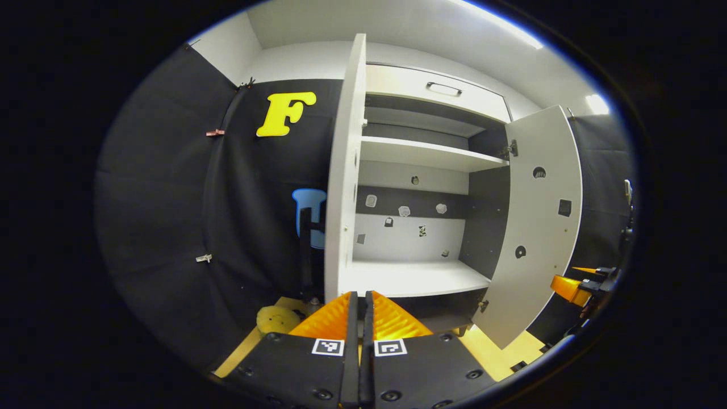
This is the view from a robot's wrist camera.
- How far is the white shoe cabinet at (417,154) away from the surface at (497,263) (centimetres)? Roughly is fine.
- 48 centimetres.
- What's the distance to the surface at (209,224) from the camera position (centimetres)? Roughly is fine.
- 65 centimetres.
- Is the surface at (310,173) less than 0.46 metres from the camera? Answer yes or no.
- No.
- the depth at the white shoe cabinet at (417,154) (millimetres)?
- 489 millimetres.
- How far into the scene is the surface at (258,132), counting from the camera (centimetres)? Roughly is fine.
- 72 centimetres.
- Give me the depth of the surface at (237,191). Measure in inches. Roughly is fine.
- 28 inches.
